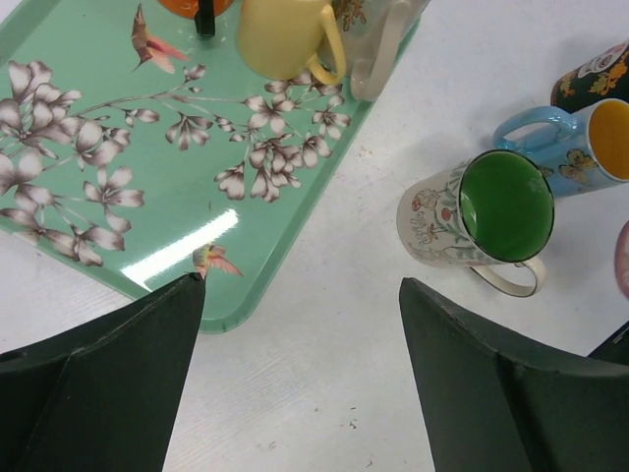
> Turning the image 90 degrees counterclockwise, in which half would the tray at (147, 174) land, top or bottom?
bottom
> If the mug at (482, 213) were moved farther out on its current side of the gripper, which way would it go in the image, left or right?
right
